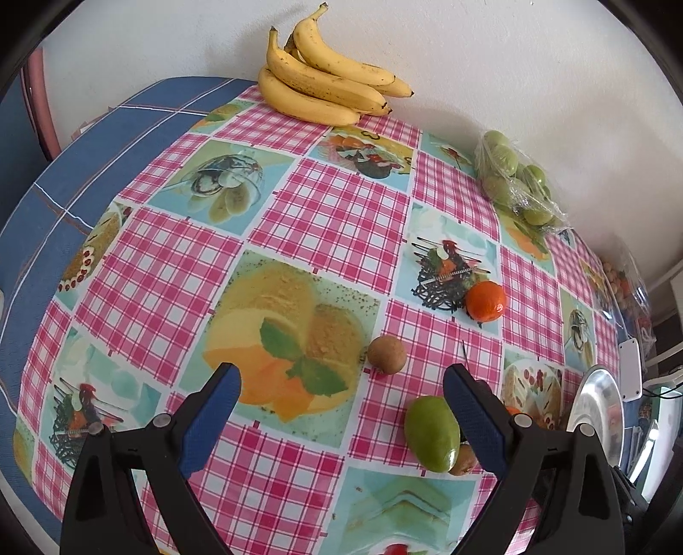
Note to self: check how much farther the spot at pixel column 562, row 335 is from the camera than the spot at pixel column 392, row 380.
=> 64 millimeters
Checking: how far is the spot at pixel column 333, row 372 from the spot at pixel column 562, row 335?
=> 297 millimeters
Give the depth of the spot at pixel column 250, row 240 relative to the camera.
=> 201 millimeters
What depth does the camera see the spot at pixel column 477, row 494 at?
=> 148 millimeters
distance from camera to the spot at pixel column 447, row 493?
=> 146 millimeters
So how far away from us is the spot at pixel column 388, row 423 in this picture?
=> 165 millimeters
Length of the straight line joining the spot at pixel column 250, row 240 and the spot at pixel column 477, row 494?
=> 286 millimeters
